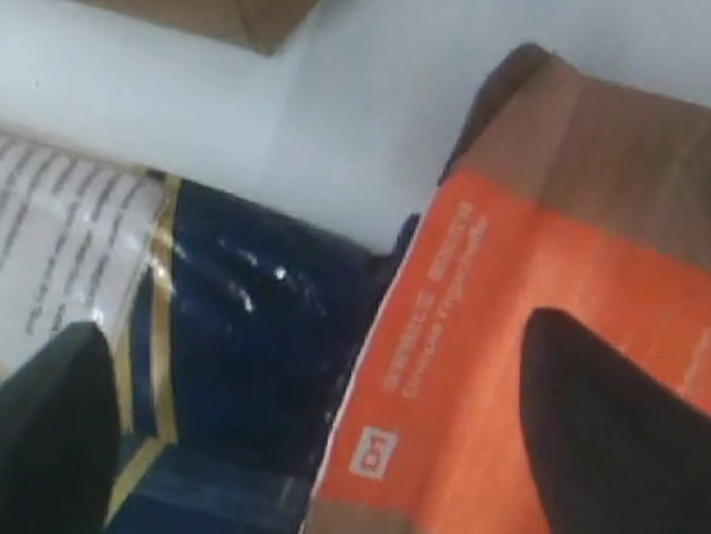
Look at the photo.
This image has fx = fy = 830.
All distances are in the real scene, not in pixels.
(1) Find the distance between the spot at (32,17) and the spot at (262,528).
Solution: roughly 12.4 cm
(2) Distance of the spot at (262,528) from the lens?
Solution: About 16.9 cm.
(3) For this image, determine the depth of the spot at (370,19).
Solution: 18.9 cm, roughly.
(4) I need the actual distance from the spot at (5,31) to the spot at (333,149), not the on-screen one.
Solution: My estimate is 8.2 cm.
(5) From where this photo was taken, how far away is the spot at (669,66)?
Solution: Close to 19.3 cm.
